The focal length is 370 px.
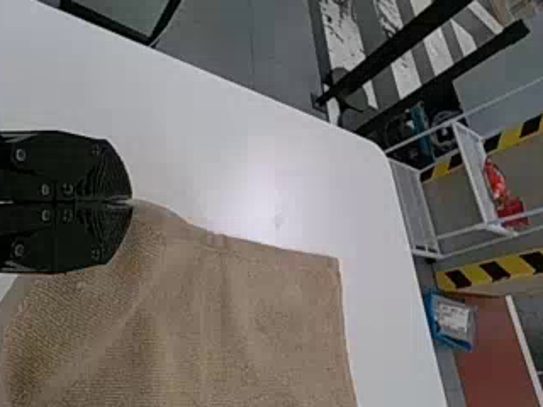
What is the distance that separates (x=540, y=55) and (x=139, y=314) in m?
2.316

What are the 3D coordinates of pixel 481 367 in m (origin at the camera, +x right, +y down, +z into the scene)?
(1.143, 0.896, 2.047)

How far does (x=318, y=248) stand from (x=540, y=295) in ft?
11.113

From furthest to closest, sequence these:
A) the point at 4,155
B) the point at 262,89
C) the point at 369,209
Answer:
the point at 262,89 > the point at 369,209 > the point at 4,155

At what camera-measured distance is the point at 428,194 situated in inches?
86.69

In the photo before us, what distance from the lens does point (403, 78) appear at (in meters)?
2.879

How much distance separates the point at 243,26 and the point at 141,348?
1.905 metres

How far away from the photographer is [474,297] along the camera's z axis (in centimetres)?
230.8

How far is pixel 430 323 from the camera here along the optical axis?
1.813 metres

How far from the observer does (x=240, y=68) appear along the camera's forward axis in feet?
5.673

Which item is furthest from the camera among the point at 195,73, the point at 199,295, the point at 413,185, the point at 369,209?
the point at 413,185

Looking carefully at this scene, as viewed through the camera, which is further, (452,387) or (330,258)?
(452,387)

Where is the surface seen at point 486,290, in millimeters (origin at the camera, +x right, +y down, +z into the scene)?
(1243, 507, 2176)

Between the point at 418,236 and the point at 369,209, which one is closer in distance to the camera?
the point at 369,209

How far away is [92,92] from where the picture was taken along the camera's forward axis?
1.017ft

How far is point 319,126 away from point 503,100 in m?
1.928

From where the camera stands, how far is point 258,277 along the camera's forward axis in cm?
34.4

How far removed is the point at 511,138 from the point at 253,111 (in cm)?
194.5

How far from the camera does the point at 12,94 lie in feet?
0.881

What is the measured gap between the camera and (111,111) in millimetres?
315

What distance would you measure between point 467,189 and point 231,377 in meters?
2.060

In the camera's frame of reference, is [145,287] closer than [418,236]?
Yes

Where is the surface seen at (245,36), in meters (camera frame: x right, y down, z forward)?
(-0.134, -0.846, 1.845)
